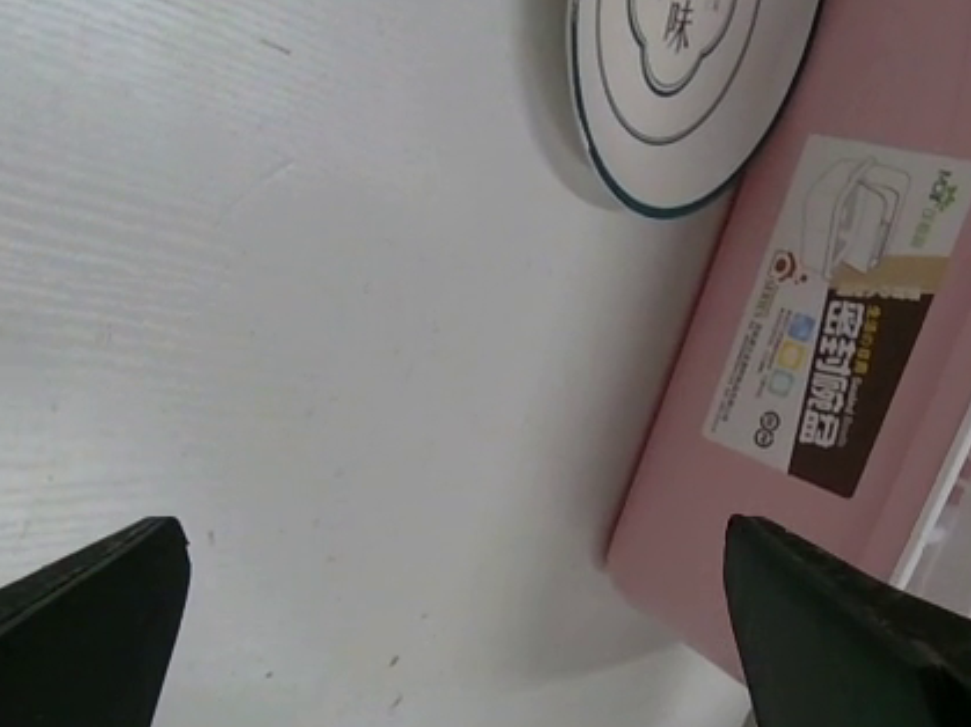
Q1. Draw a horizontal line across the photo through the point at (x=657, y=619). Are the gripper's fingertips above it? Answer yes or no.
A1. yes

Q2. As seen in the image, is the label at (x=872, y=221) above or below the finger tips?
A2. above

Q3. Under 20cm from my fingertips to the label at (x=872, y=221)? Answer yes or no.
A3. no

